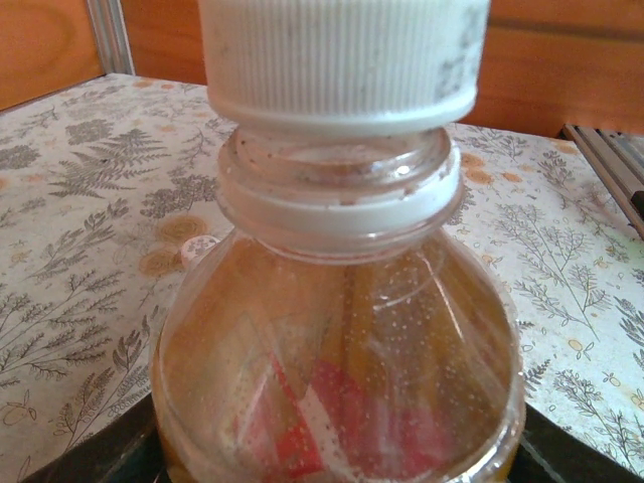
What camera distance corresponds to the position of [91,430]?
0.606 ft

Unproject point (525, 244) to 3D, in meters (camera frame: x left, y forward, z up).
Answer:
(-0.173, 0.332, -0.003)

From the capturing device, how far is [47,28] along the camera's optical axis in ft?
1.84

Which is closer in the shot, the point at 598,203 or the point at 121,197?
the point at 121,197

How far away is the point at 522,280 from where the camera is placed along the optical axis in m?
0.29

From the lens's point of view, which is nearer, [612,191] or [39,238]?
[39,238]

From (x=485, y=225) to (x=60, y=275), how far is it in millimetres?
336

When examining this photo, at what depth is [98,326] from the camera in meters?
0.23

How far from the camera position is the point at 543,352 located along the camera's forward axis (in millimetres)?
240

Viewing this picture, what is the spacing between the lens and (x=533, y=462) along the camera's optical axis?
61 mm

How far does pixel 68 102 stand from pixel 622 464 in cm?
65.5

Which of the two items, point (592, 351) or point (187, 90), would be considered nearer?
point (592, 351)

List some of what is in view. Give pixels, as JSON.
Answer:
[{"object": "ribbed whitish cap", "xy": [342, 55]}, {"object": "amber bottle", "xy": [337, 382]}]

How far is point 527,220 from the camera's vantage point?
1.188ft

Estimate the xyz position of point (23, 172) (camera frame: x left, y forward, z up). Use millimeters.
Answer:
(283, 368, 64)

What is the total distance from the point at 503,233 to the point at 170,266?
274 millimetres

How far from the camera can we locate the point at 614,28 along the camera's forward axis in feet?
1.64
